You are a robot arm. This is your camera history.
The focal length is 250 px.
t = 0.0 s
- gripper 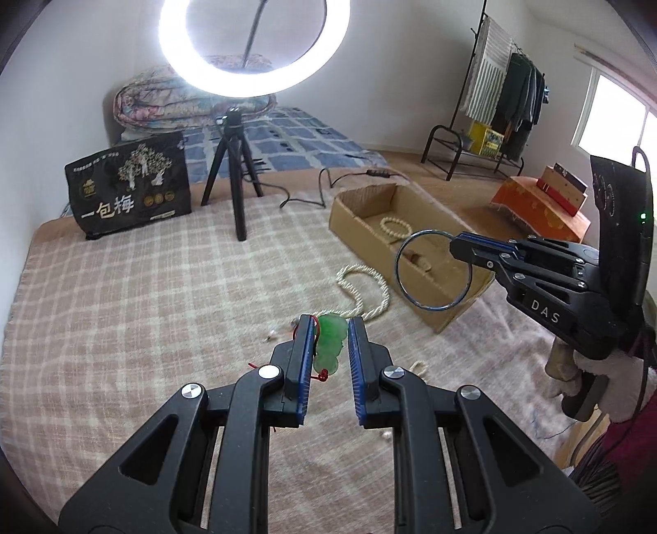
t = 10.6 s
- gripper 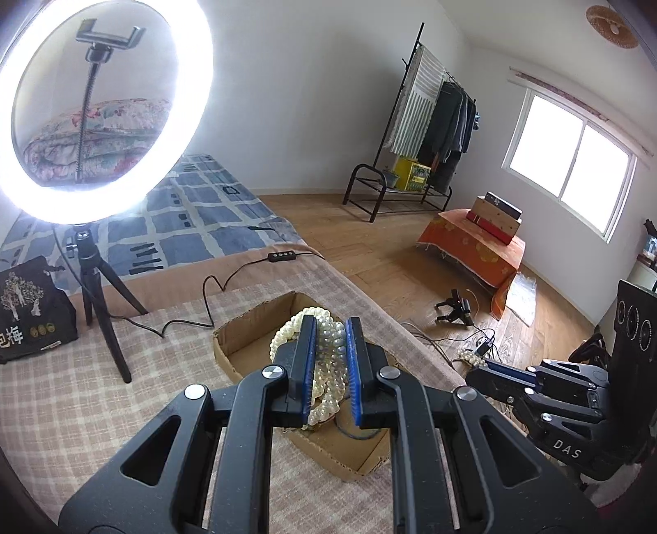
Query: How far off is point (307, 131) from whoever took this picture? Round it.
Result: Roughly 165 centimeters from the viewpoint.
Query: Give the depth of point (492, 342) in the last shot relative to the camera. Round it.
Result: Looks like 88 centimeters.
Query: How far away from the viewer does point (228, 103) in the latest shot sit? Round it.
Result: Looks like 118 centimeters.
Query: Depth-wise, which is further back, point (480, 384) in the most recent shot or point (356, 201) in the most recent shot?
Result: Point (356, 201) in the most recent shot, I'd say.
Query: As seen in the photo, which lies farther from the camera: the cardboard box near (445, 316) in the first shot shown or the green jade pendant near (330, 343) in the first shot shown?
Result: It would be the cardboard box.
